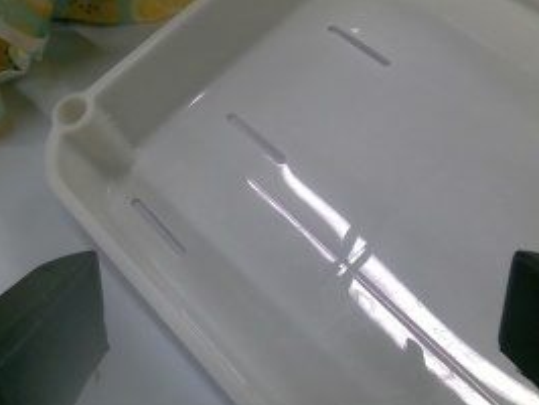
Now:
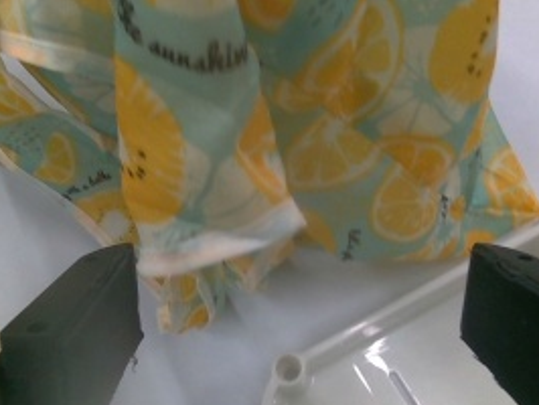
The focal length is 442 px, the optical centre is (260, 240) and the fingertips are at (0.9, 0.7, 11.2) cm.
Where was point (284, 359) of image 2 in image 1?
[66, 104]
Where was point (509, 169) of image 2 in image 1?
out of view
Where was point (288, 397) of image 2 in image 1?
[109, 172]
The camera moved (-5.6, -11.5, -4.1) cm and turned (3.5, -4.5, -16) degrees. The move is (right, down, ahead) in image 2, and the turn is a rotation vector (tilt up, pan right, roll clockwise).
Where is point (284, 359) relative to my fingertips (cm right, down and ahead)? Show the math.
Match in image 1: (66, 104)
Lens distortion: small
Without the rotation = (66, 104) rotated by (-3.5, 4.5, 16) degrees = (148, 95)
Shift in y = 95 − 359 = -264 px
Pixels from centre = 95 − 240 = -145 px
Depth = (focal length × move down − pixels from centre × move ahead) ÷ shift = (442 × (-11.5) − (-145) × (-4.1)) ÷ (-264) = (-5083 − 594.5) ÷ (-264) = -5677.5 ÷ (-264) = 21.5 cm
Right of the camera = (x − centre x) × depth ÷ focal length = (284 − 260) × 21.5 ÷ 442 = 1.2 cm
Down from the camera = (y − centre y) × depth ÷ focal length = (359 − 240) × 21.5 ÷ 442 = 5.8 cm
Offset = (right, down, depth) − fingertips = (1.2, 5.8, 21.5) − (0.9, 0.7, 11.2) = (0.3, 5.1, 10.3) cm
If I closed now, would that point be between the fingertips? no
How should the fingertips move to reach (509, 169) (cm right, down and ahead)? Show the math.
Match in image 1: out of view, so can't triangulate
Estimated depth ≈ 25.5 cm
Right of the camera ≈ 14.5 cm
Down from the camera ≈ -4.2 cm
Offset = (right, down, depth) − fingertips = (14.5, -4.2, 25.5) − (0.9, 0.7, 11.2) = (13.6, -4.9, 14.3) cm
If I closed now, would that point be between the fingertips? no
